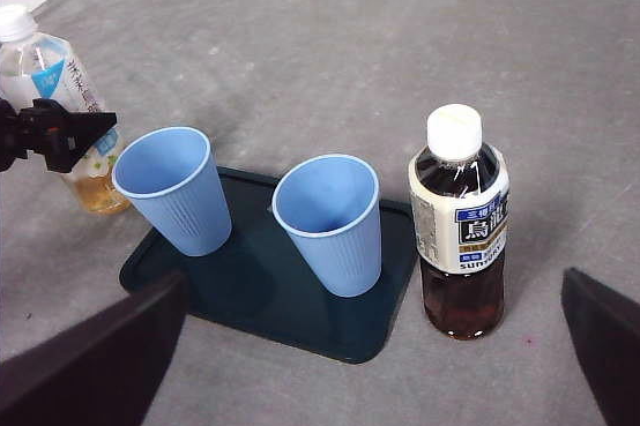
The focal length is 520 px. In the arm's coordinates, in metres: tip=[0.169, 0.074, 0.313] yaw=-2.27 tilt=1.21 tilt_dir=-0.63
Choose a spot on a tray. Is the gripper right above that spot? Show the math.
Tray: pixel (365, 333)
Going straight down, the gripper lands: below the picture
Offset right in the picture ≈ -0.060 m
Offset up in the picture ≈ 0.151 m
Picture right, in the arm's axes = (cos(yaw), sin(yaw)) = (cos(-2.27), sin(-2.27)) = (-0.644, -0.765)
Picture up, in the arm's axes = (-sin(yaw), cos(yaw)) = (0.765, -0.644)
Move = offset right · picture right + offset up · picture up = -0.060 · (-0.644, -0.765) + 0.151 · (0.765, -0.644) = (0.154, -0.051) m
New position = tip + move = (0.169, 0.074) + (0.154, -0.051) = (0.323, 0.023) m
Distance to move = √(0.154² + (-0.051)²) = 0.162 m
Lined up (within 0.02 m)? 0.162 ≥ 0.02, so no
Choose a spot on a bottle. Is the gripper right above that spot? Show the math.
Bottle: pixel (49, 82)
Going straight down, the gripper lands: below the picture
Offset right in the picture ≈ -0.299 m
Offset up in the picture ≈ 0.304 m
Picture right, in the arm's axes = (cos(yaw), sin(yaw)) = (cos(-2.27), sin(-2.27)) = (-0.644, -0.765)
Picture up, in the arm's axes = (-sin(yaw), cos(yaw)) = (0.765, -0.644)
Move = offset right · picture right + offset up · picture up = -0.299 · (-0.644, -0.765) + 0.304 · (0.765, -0.644) = (0.425, 0.033) m
New position = tip + move = (0.169, 0.074) + (0.425, 0.033) = (0.594, 0.107) m
Distance to move = √(0.425² + 0.033²) = 0.426 m
Lined up (within 0.02 m)? 0.426 ≥ 0.02, so no
